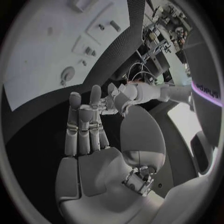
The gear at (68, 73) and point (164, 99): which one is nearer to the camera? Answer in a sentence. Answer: Depth-wise, of the gear at (68, 73) and point (164, 99), the nearer is the gear at (68, 73).
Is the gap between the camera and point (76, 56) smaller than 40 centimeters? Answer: yes
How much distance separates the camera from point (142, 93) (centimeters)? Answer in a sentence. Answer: In camera coordinates, point (142, 93) has a depth of 33.4 centimeters.
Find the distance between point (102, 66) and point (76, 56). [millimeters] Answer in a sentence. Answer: The straight-line distance between point (102, 66) and point (76, 56) is 254 millimeters.
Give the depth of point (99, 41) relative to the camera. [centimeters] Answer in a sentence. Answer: The range from the camera to point (99, 41) is 19.3 centimeters.
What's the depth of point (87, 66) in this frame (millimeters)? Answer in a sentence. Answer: The z-distance from the camera to point (87, 66) is 280 millimeters.
